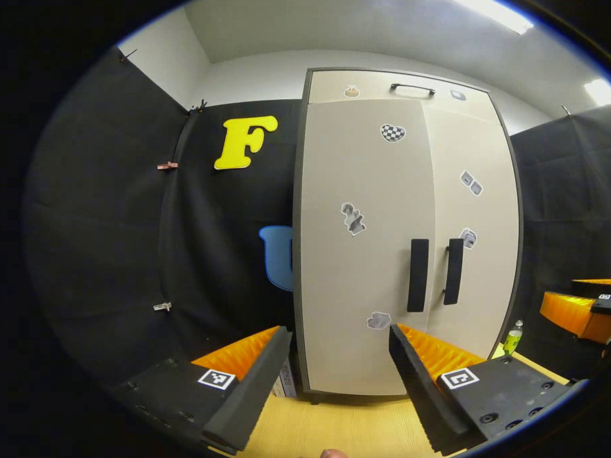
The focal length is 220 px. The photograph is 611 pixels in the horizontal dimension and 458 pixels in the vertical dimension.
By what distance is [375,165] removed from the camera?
15.20 inches

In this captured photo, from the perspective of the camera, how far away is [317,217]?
1.371 ft

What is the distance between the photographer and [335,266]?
40.7cm

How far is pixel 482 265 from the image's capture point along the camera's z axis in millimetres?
332

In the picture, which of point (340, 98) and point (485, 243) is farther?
point (340, 98)

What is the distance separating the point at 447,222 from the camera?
1.153 ft

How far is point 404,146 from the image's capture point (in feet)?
1.210

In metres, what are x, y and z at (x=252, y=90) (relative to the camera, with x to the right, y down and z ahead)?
(-0.346, -0.890, 0.965)

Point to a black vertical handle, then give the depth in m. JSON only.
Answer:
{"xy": [418, 274], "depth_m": 0.344}

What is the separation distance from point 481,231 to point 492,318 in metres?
0.247

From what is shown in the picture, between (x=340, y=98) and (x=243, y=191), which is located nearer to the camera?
(x=340, y=98)

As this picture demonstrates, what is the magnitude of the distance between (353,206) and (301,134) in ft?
0.712

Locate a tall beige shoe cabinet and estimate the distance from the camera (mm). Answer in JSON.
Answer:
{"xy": [403, 245], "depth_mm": 369}

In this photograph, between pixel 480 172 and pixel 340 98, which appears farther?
pixel 340 98

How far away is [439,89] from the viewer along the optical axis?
0.367 meters

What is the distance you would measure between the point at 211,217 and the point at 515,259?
1103 mm

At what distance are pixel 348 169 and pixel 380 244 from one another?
0.179m

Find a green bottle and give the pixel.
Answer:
(513, 336)

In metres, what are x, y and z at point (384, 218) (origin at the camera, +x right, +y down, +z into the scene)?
(0.148, -0.022, 0.380)
